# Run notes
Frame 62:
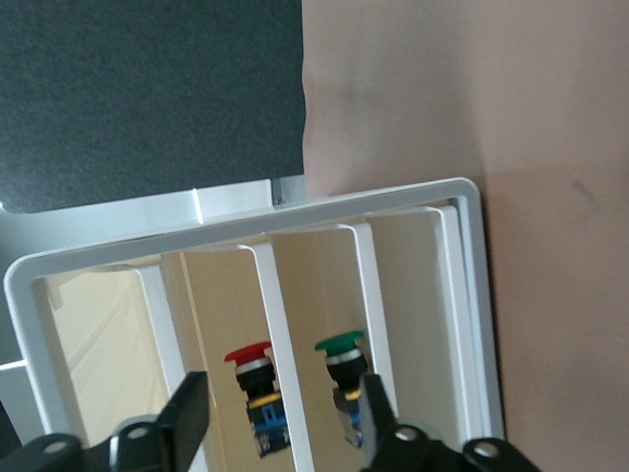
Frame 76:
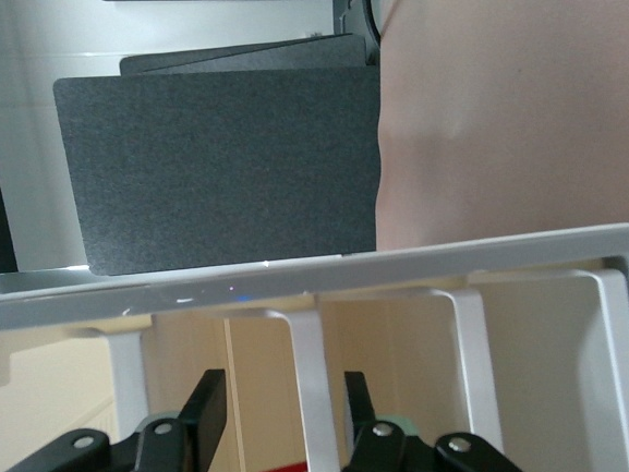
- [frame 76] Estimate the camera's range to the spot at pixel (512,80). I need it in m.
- 0.28 m
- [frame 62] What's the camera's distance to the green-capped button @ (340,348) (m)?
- 0.32 m
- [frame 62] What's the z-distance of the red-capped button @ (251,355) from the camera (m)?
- 0.32 m
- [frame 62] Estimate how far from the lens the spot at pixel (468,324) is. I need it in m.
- 0.31 m
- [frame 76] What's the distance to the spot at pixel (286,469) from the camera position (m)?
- 0.22 m
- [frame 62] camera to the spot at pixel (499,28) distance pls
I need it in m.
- 0.26 m
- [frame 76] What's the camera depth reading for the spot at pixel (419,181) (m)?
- 0.44 m
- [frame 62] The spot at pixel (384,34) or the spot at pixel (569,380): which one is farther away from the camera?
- the spot at pixel (384,34)
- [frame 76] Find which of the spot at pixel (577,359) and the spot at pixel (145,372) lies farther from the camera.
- the spot at pixel (577,359)
